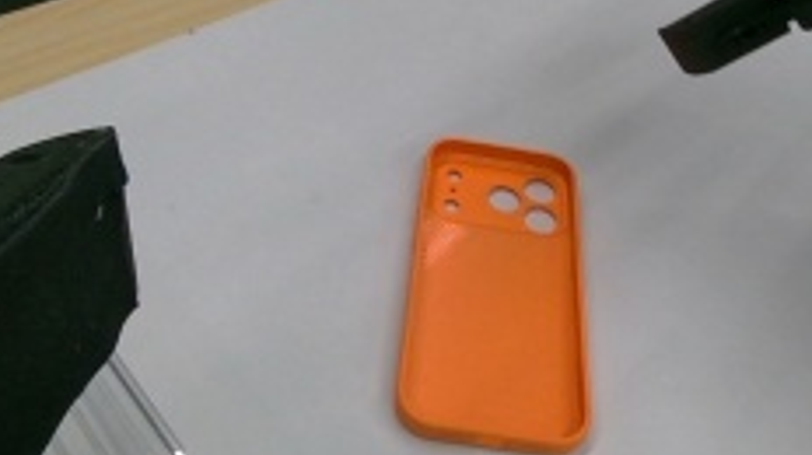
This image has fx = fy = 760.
### Determine the physical width of the orange case. No need to be exact.
About 76 millimetres.

### How far off is the orange case from whoever took this picture? No need to be exact.
About 306 millimetres.

